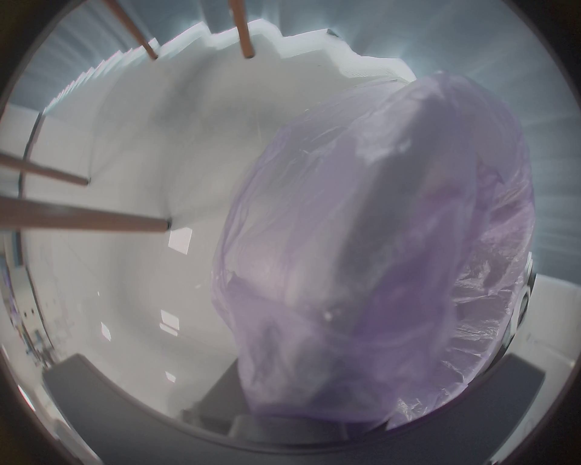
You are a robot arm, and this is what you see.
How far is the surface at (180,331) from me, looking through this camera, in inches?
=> The camera is 11.8 in from the surface at (180,331).
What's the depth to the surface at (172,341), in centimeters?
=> Somewhere near 30.7 cm.
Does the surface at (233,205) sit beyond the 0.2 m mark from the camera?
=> yes
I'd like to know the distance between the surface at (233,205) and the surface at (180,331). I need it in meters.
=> roughly 0.341 m
